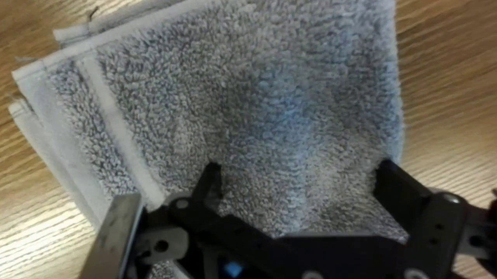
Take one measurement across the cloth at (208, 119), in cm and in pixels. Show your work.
True span ≈ 18.4 cm
Edge pixels: (39, 119), (402, 119)
Apparent span = 402 - 39 = 363 px
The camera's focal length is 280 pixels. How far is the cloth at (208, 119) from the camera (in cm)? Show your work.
Depth = focal length · true span / apparent span = 280 · 18.4 / 363 = 14.2 cm
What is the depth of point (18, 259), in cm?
18.0
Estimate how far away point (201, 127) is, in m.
0.148
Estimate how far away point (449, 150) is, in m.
0.161
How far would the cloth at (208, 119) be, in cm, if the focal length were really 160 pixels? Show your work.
Depth = focal length · true span / apparent span = 160 · 18.4 / 363 = 8.1 cm
